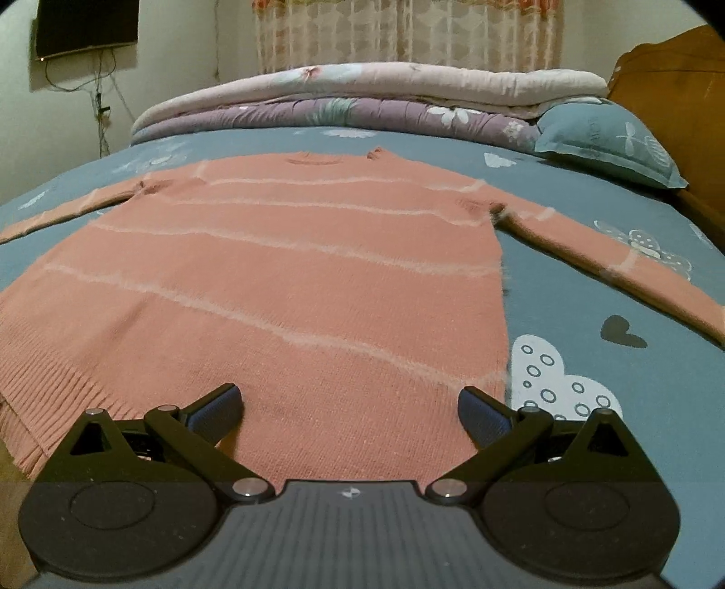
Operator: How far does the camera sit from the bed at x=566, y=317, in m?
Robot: Its depth is about 0.190 m.
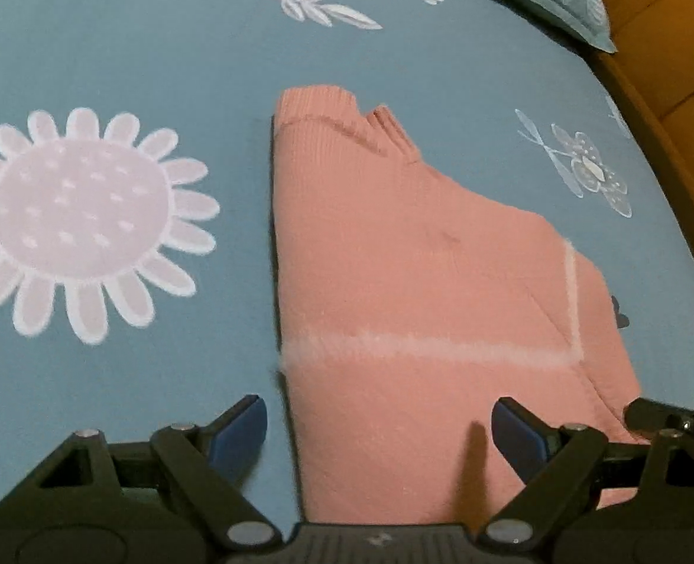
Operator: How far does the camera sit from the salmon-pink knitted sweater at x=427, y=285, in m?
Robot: Its depth is about 0.197 m.
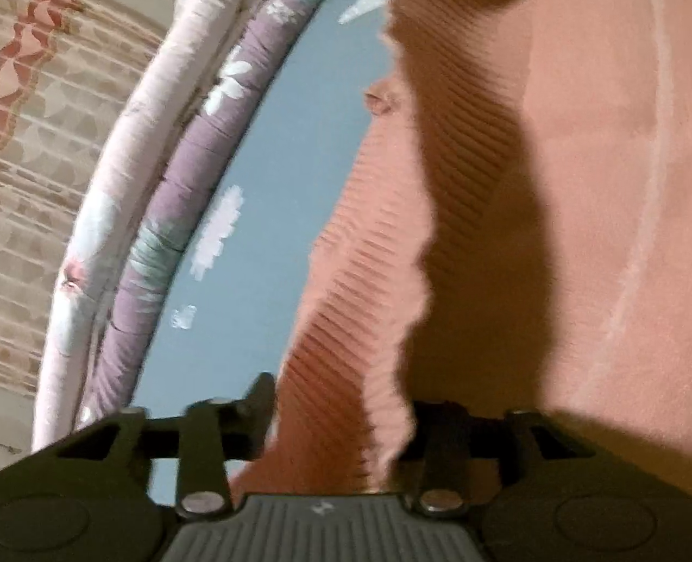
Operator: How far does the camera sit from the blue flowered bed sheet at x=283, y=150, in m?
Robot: Its depth is about 0.465 m.
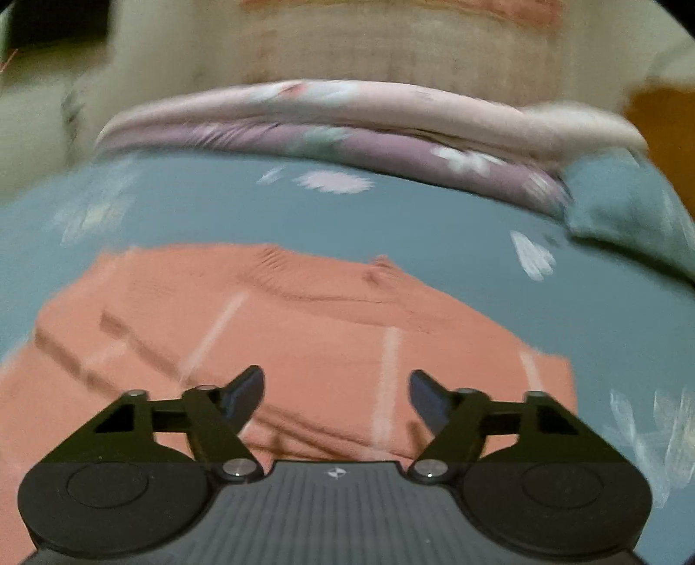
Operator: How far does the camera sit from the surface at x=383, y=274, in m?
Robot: Its depth is about 0.314 m.
